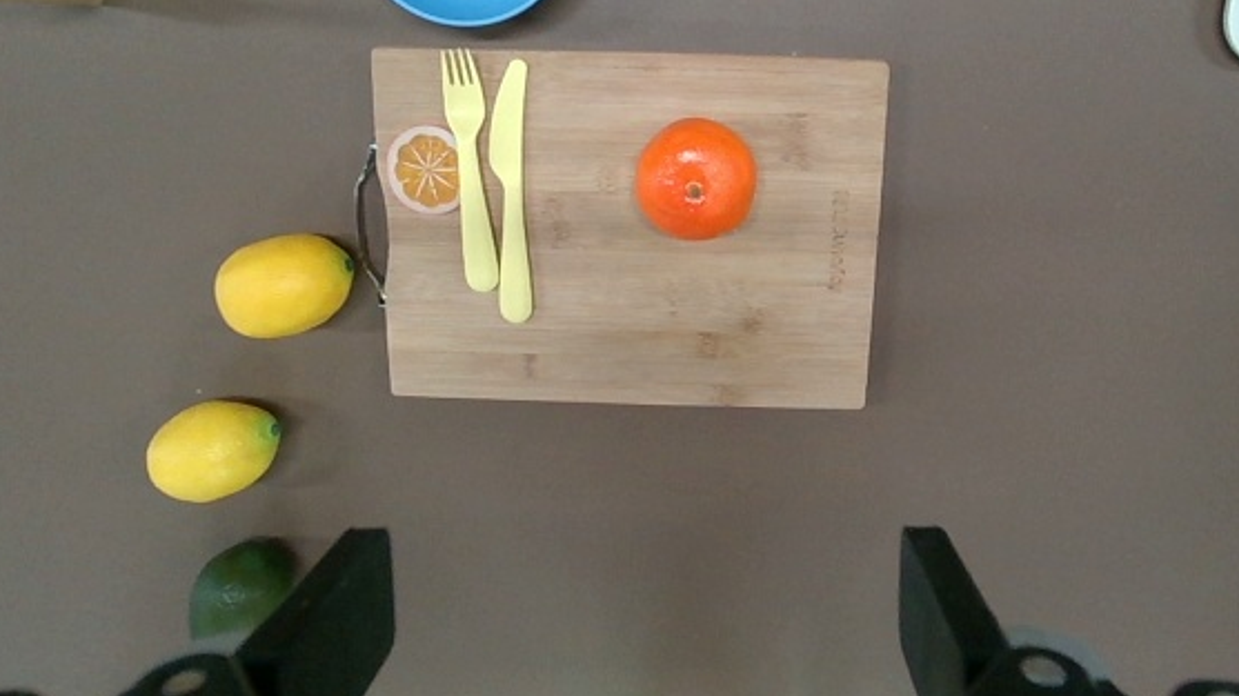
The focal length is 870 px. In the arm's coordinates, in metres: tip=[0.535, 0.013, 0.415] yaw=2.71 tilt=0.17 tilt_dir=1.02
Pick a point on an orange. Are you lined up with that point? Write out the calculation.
Orange: at (699, 165)
Spot straight below the gripper: (696, 176)
Error right in the image ≈ 0.002 m
Error up in the image ≈ 0.007 m
Image right, in the arm's axes = (cos(yaw), sin(yaw)) = (cos(2.71), sin(2.71)) = (-0.908, 0.418)
Image up, in the arm's axes = (-sin(yaw), cos(yaw)) = (-0.418, -0.908)
Move = error right × image right + error up × image up = 0.002 × (-0.908, 0.418) + 0.007 × (-0.418, -0.908) = (-0.005, -0.006) m
Goal = tip + move = (0.535, 0.013) + (-0.005, -0.006) = (0.530, 0.007) m
Distance to move = √((-0.005)² + (-0.006)²) = 0.008 m
Lined up (within 0.02 m)? 0.008 < 0.02, so yes
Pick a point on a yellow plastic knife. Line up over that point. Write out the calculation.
Yellow plastic knife: at (506, 132)
Spot straight below the gripper: (696, 176)
Error right in the image ≈ -0.122 m
Error up in the image ≈ 0.021 m
Image right, in the arm's axes = (cos(yaw), sin(yaw)) = (cos(2.71), sin(2.71)) = (-0.908, 0.418)
Image up, in the arm's axes = (-sin(yaw), cos(yaw)) = (-0.418, -0.908)
Move = error right × image right + error up × image up = -0.122 × (-0.908, 0.418) + 0.021 × (-0.418, -0.908) = (0.102, -0.070) m
Goal = tip + move = (0.535, 0.013) + (0.102, -0.070) = (0.637, -0.057) m
Distance to move = √(0.102² + (-0.070)²) = 0.124 m
Lined up before moving (within 0.02 m)? 0.124 ≥ 0.02, so no
